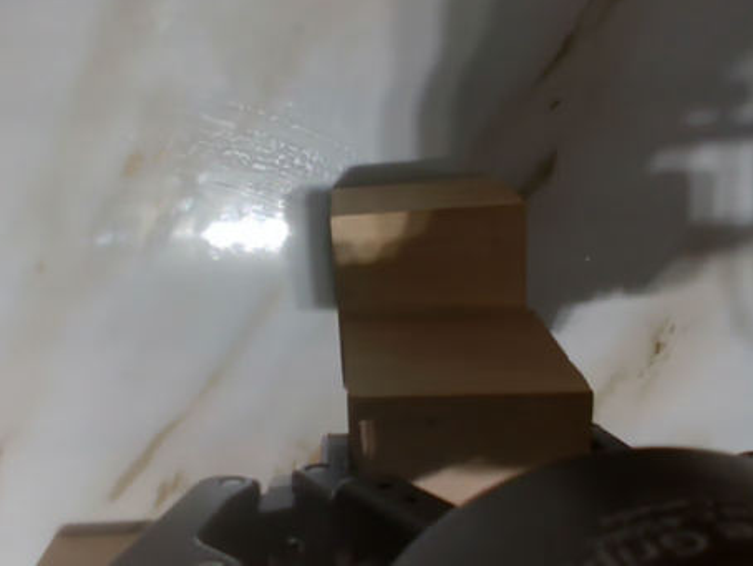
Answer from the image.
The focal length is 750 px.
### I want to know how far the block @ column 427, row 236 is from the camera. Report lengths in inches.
9.1 inches or so.

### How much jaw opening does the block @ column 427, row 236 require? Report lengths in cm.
Just about 5.9 centimeters.

